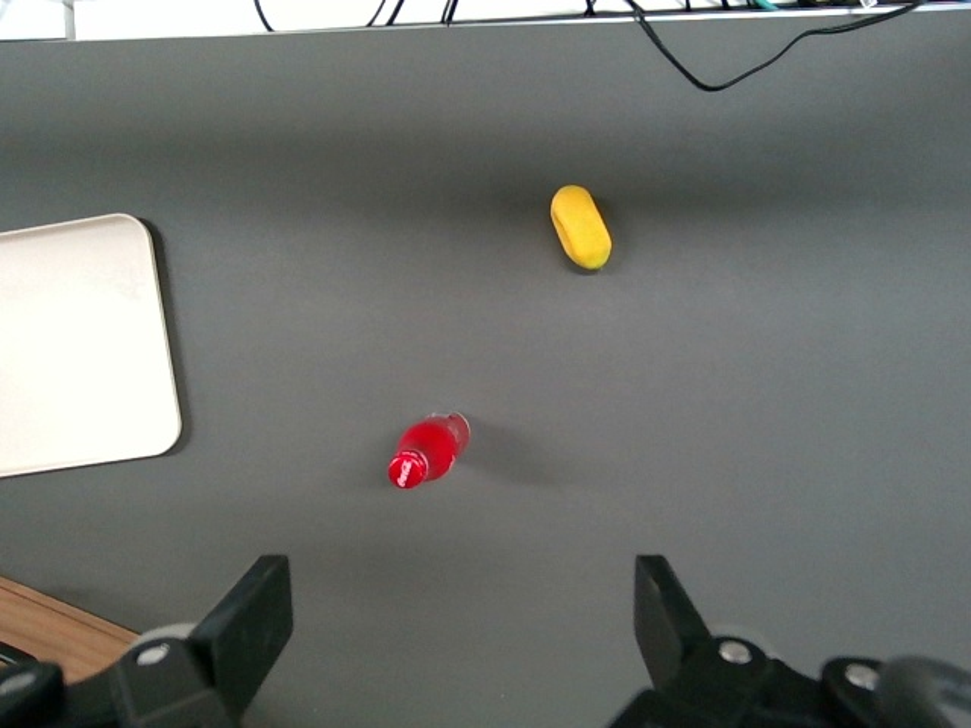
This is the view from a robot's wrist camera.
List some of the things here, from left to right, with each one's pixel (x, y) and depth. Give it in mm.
red bottle: [427, 451]; 505 mm
yellow object: [583, 234]; 577 mm

